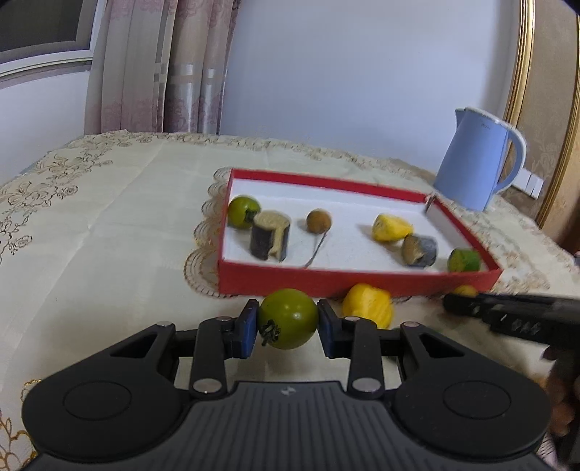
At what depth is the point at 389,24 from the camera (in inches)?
31.77

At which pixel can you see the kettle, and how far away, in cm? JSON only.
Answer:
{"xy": [471, 159], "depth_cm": 49.1}

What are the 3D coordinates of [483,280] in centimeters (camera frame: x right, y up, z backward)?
(21.6, -4.3, -24.1)

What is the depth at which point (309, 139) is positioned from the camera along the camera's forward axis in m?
1.182

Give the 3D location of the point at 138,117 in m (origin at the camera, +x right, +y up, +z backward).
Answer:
(-0.457, 0.380, -0.678)

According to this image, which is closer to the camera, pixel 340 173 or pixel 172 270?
pixel 172 270

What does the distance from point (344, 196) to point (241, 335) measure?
0.306 meters

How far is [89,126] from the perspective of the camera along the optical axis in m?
0.664

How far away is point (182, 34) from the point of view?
2.070ft

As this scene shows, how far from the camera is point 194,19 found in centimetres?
61.3

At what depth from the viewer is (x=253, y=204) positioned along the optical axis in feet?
0.886

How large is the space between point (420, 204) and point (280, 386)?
41.1 cm

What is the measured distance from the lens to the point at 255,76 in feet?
3.604

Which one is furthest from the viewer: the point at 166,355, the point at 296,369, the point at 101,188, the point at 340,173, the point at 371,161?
the point at 371,161

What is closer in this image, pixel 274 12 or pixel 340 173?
pixel 340 173

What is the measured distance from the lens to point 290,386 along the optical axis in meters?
0.061

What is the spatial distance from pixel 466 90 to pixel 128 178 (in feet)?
4.033

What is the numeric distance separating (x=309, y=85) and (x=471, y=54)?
758 millimetres
